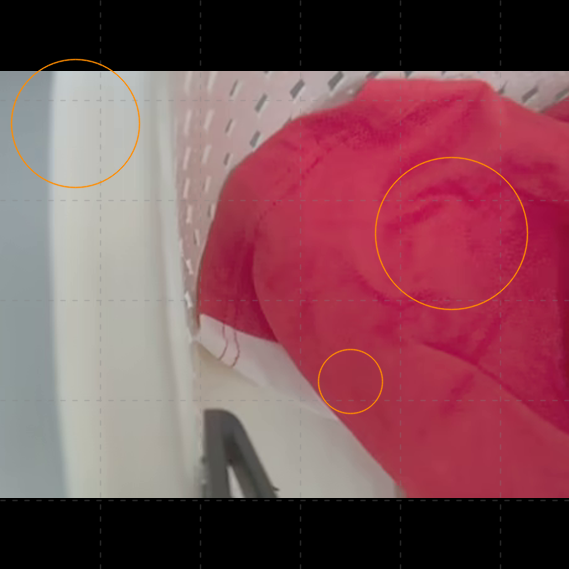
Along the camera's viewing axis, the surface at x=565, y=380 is 20.4cm out.
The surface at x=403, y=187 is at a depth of 21.8cm.
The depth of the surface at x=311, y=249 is 20.2cm.
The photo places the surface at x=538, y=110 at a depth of 23.7cm.
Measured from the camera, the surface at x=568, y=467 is 18.5cm away.
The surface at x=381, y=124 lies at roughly 21.8cm from the camera.
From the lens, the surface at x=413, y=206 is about 21.6cm away.
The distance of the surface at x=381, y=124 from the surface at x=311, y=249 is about 5.1cm.
